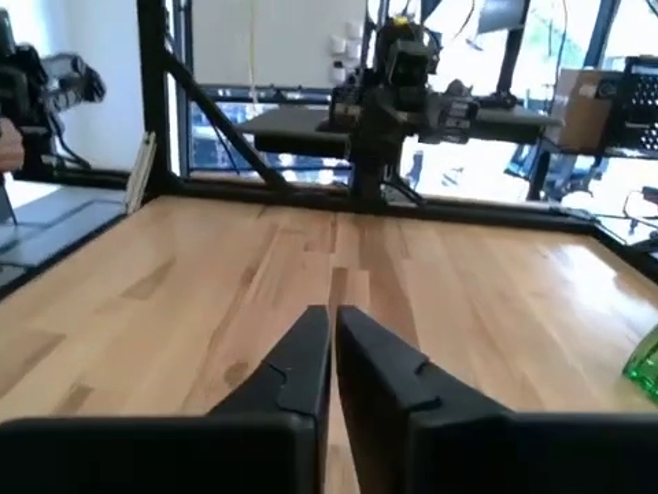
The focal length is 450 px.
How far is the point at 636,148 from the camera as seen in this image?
214.8 cm

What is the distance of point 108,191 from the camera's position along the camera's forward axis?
0.747m

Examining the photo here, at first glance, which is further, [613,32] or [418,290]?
[613,32]

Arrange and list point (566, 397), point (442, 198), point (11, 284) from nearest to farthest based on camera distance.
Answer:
1. point (566, 397)
2. point (11, 284)
3. point (442, 198)

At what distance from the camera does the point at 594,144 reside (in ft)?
7.078

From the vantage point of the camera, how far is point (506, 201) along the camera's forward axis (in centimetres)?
83.8

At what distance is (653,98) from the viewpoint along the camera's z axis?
2058 mm

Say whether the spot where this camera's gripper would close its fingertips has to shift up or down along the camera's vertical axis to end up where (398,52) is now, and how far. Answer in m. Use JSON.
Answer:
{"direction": "up", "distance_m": 0.257}

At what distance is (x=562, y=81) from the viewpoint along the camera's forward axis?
220.5 cm

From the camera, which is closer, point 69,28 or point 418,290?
point 418,290

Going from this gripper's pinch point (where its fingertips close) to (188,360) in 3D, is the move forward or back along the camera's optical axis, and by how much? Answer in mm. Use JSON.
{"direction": "forward", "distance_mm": 248}

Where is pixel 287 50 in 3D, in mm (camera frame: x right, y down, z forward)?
(-268, -1233, 2766)

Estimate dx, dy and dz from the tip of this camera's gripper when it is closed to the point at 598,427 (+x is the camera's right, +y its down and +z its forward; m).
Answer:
(0.020, -0.004, -0.073)

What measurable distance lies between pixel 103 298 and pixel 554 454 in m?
0.464

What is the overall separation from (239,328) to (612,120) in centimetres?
227.1

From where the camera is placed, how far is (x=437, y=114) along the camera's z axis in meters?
0.551

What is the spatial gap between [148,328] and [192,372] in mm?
77

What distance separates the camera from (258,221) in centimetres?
67.2

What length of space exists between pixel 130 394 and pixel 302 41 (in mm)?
2802

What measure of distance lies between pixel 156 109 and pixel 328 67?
2325 mm

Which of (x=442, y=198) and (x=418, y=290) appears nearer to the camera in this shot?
(x=418, y=290)

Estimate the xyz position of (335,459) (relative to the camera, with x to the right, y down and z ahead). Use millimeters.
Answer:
(3, 136, 285)

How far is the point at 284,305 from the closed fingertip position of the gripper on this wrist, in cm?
35.2

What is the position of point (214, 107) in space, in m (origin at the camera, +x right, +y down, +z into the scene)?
(-0.185, -0.224, 0.701)

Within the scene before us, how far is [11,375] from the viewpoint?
0.317m

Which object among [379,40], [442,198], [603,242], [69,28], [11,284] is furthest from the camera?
[69,28]

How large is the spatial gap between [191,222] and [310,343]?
0.602 m
